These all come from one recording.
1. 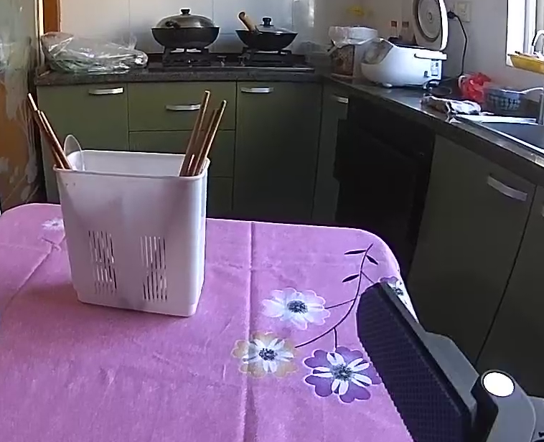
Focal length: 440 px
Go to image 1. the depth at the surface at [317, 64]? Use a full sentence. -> The camera is separated from the surface at [317, 64] by 2.07 m.
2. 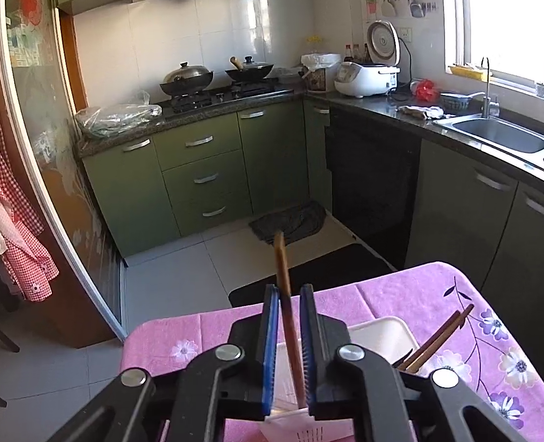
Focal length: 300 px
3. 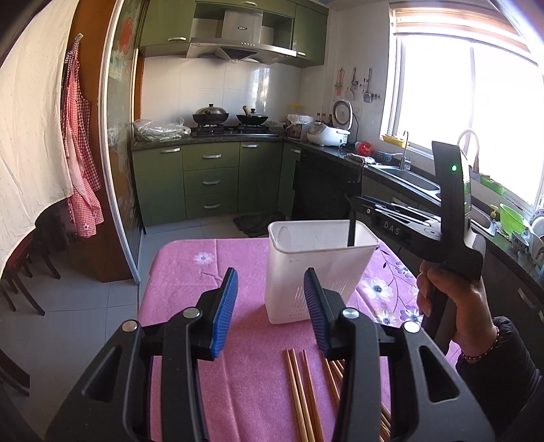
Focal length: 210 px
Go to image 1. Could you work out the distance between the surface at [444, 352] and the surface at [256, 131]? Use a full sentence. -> A string stretched from the surface at [444, 352] to the surface at [256, 131] would measure 1.91 m.
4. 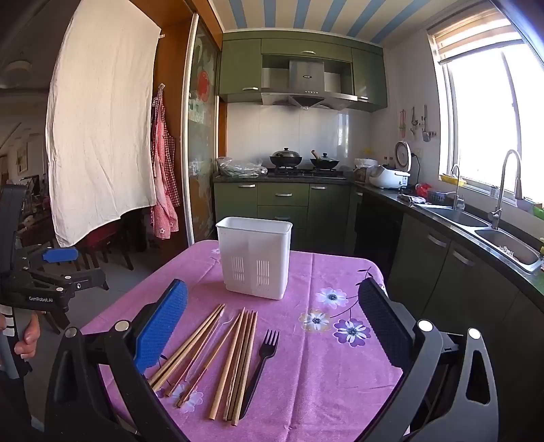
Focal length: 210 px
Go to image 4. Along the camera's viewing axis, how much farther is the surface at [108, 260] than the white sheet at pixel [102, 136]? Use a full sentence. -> From the camera, the surface at [108, 260] is more distant than the white sheet at pixel [102, 136] by 1.03 m.
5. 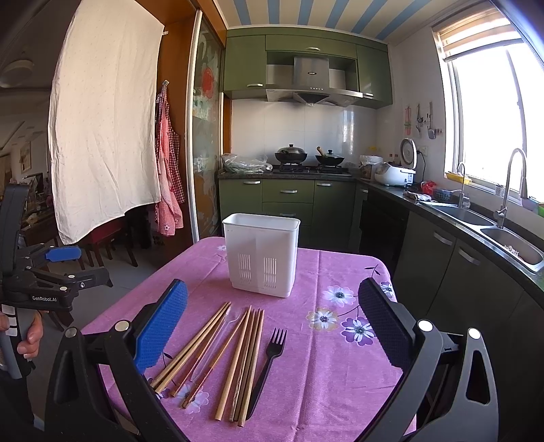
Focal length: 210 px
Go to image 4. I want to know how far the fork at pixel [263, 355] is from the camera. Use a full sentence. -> By my estimate, the fork at pixel [263, 355] is 0.29 m from the camera.
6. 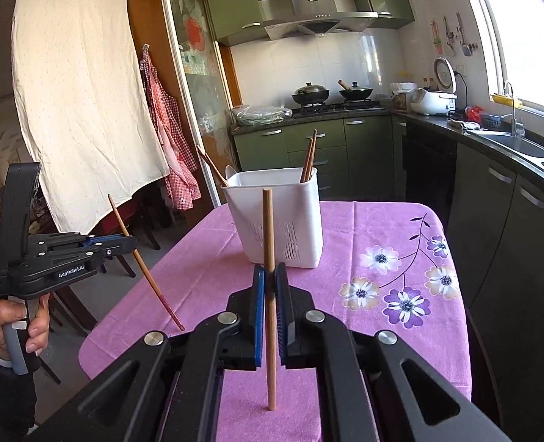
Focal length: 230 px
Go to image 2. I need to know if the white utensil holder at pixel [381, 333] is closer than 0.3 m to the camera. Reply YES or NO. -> YES
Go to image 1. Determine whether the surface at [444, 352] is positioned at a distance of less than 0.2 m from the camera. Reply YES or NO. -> YES
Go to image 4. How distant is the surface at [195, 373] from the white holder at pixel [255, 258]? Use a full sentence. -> A straight line from the white holder at pixel [255, 258] to the surface at [195, 373] would be 0.24 m long.
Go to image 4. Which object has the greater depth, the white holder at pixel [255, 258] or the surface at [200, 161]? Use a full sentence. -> Out of the white holder at pixel [255, 258] and the surface at [200, 161], the one further from the camera is the surface at [200, 161].
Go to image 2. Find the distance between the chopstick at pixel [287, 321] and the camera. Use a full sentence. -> The depth at the chopstick at pixel [287, 321] is 0.13 m.
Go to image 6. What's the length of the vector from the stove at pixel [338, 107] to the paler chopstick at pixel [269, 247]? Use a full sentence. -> The Euclidean distance from the stove at pixel [338, 107] to the paler chopstick at pixel [269, 247] measures 1.93 m.
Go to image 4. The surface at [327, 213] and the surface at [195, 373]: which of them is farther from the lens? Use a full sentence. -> Depth comparison of the surface at [327, 213] and the surface at [195, 373]: the farther is the surface at [327, 213].
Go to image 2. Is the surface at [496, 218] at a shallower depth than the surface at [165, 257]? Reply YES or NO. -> YES
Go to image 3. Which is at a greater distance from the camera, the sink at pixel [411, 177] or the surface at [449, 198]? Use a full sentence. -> Seen from the camera, of the sink at pixel [411, 177] and the surface at [449, 198] the further one is the sink at pixel [411, 177].
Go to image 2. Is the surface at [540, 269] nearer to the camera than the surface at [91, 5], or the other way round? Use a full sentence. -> Depth-wise, of the surface at [91, 5] and the surface at [540, 269], the nearer is the surface at [540, 269].
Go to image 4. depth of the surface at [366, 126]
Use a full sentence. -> The camera is separated from the surface at [366, 126] by 2.15 m.
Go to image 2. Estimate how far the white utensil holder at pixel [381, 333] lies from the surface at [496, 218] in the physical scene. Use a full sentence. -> distance from the surface at [496, 218] to the white utensil holder at pixel [381, 333] is roughly 0.78 m
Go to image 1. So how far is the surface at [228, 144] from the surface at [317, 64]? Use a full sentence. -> The surface at [317, 64] lies at a distance from the surface at [228, 144] of about 0.61 m.
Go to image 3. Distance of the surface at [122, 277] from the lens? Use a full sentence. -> The surface at [122, 277] appears at a camera distance of 1.11 m.
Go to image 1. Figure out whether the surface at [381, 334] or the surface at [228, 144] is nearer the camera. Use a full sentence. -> Looking at the surface at [228, 144] and the surface at [381, 334], what sits nearer the lens is the surface at [381, 334].
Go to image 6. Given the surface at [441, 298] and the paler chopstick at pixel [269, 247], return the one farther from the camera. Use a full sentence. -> Between the paler chopstick at pixel [269, 247] and the surface at [441, 298], the one that lies farther from the camera is the surface at [441, 298].
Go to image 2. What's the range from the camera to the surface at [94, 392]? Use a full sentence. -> The z-distance from the camera to the surface at [94, 392] is 1.01 m.
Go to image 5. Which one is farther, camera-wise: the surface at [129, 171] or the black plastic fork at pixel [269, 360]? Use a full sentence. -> Between the surface at [129, 171] and the black plastic fork at pixel [269, 360], the more distant from the lens is the surface at [129, 171].
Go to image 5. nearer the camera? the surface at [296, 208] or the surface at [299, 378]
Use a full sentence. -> Looking at the surface at [296, 208] and the surface at [299, 378], what sits nearer the lens is the surface at [299, 378].
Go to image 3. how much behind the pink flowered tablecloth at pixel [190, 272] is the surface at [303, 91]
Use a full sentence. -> With the pink flowered tablecloth at pixel [190, 272] set to zero depth, the surface at [303, 91] sits at 1.64 m.
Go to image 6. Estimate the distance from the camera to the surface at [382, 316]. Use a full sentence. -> From the lens, the surface at [382, 316] is about 0.27 m away.
